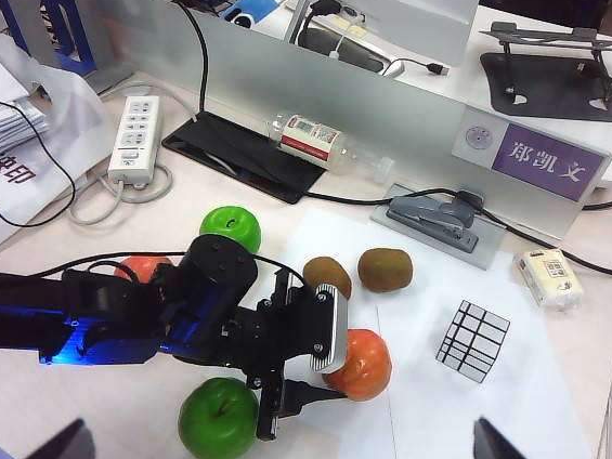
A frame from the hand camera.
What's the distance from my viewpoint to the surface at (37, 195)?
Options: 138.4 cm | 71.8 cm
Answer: 71.8 cm
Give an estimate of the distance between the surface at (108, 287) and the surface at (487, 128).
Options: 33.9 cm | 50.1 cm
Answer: 50.1 cm
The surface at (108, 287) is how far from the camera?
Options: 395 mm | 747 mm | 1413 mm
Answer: 395 mm
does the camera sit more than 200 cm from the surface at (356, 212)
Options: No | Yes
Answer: No
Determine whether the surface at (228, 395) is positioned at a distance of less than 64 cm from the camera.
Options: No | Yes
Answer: Yes
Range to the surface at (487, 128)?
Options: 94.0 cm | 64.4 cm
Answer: 64.4 cm
